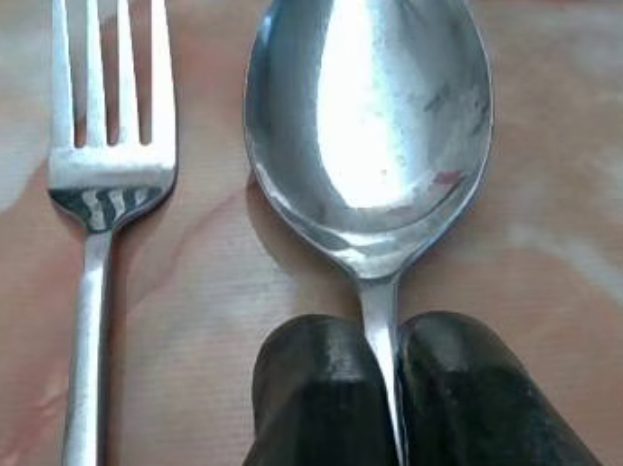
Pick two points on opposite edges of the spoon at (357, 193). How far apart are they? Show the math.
True span ≈ 3.7 cm
Edge pixels: (252, 165), (454, 220)
Span in the image = √((454 - 252)² + (220 - 165)²) = 209 px
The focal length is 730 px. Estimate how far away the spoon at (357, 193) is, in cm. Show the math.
Depth = focal length · true span / span in the image = 730 · 3.7 / 209 = 12.9 cm
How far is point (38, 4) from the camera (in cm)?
15.8
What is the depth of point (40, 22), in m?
0.155
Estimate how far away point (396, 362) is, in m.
0.104
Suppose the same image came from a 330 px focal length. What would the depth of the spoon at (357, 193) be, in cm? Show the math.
Depth = focal length · true span / span in the image = 330 · 3.7 / 209 = 5.8 cm
